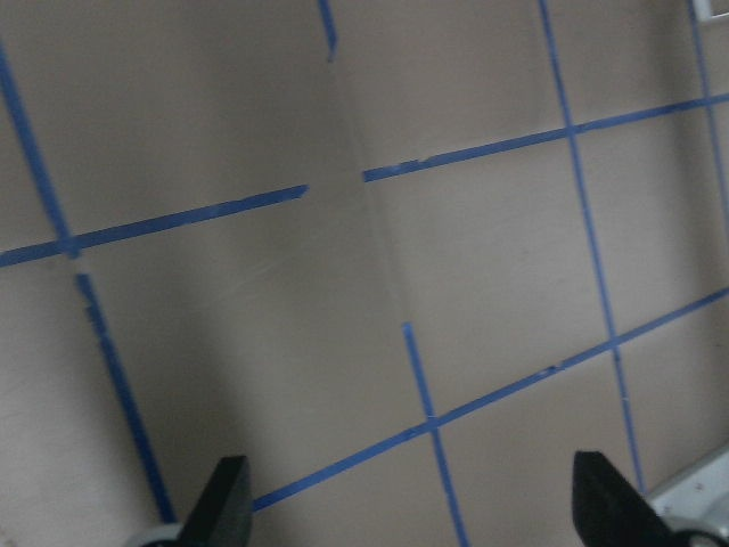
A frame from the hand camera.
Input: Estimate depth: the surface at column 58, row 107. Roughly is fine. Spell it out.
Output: Thirty-seven centimetres.
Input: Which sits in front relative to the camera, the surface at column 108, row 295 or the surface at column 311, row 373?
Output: The surface at column 108, row 295.
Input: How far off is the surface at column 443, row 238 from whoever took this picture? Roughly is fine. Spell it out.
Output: Fifty centimetres.
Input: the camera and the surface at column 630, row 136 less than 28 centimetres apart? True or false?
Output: False.
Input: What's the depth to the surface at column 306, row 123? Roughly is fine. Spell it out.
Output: Forty-four centimetres.
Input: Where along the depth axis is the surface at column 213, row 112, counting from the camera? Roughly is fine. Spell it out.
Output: Forty-one centimetres.
